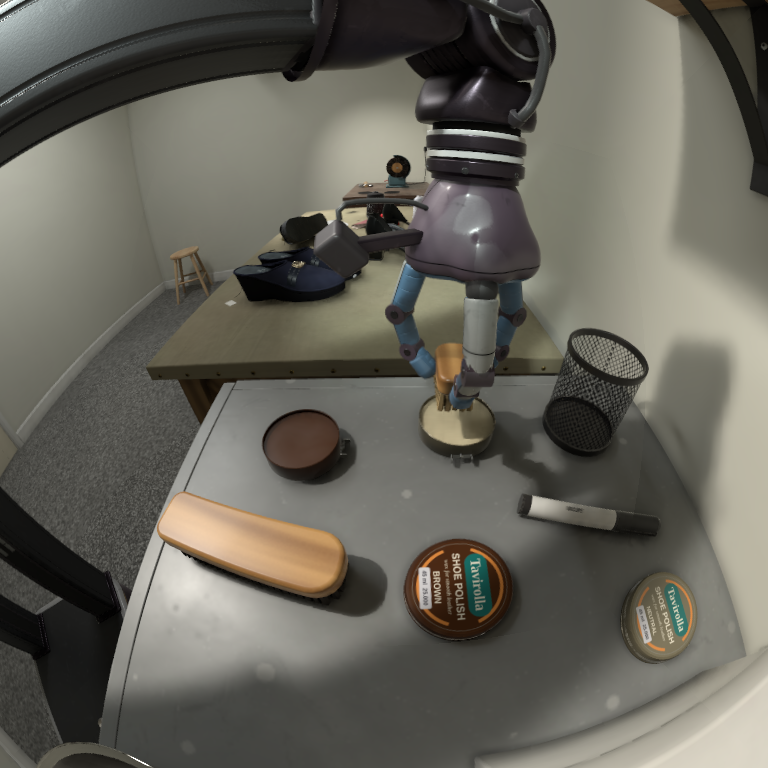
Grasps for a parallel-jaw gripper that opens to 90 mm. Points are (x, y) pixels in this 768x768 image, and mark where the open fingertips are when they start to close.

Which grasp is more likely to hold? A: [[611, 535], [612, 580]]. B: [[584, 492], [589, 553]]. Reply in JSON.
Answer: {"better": "B", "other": "finger_hits_object"}

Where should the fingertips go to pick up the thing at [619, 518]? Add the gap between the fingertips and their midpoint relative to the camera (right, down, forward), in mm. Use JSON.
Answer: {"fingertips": [[589, 540], [590, 504]], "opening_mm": 36, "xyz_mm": [171, 114, 223]}

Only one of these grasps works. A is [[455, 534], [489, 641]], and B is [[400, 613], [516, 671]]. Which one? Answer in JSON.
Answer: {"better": "A", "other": "slips"}

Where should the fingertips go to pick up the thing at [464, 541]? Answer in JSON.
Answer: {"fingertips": [[405, 559], [513, 616]]}

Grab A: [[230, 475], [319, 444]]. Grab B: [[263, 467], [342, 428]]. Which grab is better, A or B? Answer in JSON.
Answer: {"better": "B", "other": "finger_hits_object"}

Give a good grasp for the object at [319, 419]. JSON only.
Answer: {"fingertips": [[261, 460], [350, 432]]}

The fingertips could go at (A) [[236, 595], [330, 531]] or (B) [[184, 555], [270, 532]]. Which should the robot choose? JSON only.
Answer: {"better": "A", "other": "too_narrow"}

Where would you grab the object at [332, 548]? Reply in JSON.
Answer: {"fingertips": [[196, 578], [284, 518]]}

